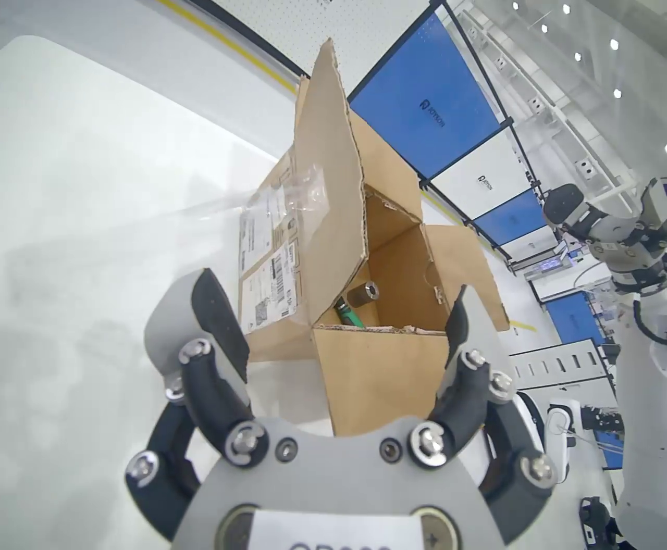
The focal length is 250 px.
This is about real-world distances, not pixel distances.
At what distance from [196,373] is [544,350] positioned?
3370 millimetres

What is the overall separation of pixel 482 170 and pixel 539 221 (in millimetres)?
1804

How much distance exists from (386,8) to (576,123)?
5.147 meters

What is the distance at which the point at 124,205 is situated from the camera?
0.966ft

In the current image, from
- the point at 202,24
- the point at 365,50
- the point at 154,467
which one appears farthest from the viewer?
the point at 365,50

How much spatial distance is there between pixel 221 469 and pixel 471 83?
291.6 centimetres

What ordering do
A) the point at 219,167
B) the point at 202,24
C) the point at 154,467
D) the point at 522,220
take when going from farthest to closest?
the point at 522,220
the point at 202,24
the point at 219,167
the point at 154,467

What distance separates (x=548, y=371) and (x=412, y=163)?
8.690ft

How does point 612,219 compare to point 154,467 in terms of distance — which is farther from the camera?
point 612,219

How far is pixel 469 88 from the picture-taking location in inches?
83.80

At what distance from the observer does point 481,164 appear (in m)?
2.929

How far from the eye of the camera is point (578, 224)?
319 millimetres

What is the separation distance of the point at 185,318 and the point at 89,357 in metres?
0.243

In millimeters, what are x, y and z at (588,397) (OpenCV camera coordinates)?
(2282, 1134, 2114)

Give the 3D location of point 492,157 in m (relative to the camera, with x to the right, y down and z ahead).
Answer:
(1.778, -1.379, 2.850)

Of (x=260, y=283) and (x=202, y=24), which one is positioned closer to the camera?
(x=260, y=283)

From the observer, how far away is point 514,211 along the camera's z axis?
3.696 metres

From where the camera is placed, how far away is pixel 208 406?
0.068 metres

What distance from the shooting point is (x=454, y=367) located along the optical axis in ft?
0.270

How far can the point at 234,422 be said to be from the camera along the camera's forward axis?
6.7cm

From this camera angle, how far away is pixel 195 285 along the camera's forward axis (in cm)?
9.3

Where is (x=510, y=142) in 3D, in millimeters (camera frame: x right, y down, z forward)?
(1893, -1475, 2678)

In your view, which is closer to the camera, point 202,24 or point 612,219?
point 612,219
